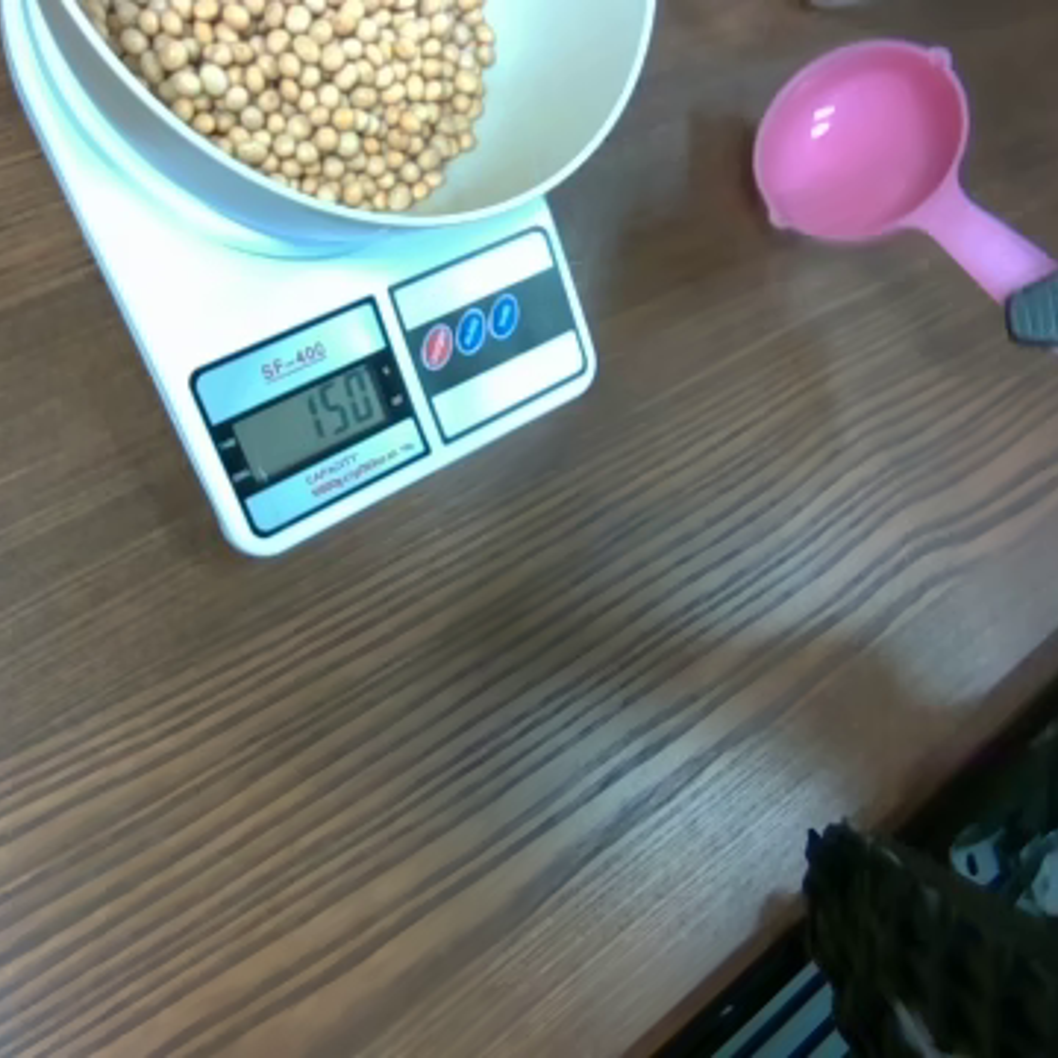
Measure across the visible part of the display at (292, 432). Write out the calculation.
Physical span ≈ 4.8 cm
Edge pixels: (244, 455), (377, 393)
Span in the image = √((377 − 244)² + (455 − 393)²) = 147 px
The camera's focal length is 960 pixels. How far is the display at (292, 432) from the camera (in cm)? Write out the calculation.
Distance from the camera = focal length × physical span ÷ span in the image = 960 × 4.8 ÷ 147 = 31.3 cm
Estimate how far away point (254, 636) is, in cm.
30.9
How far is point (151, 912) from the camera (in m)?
0.29
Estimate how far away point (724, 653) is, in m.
0.39
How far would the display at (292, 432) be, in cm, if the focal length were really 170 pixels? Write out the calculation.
Distance from the camera = focal length × physical span ÷ span in the image = 170 × 4.8 ÷ 147 = 5.6 cm
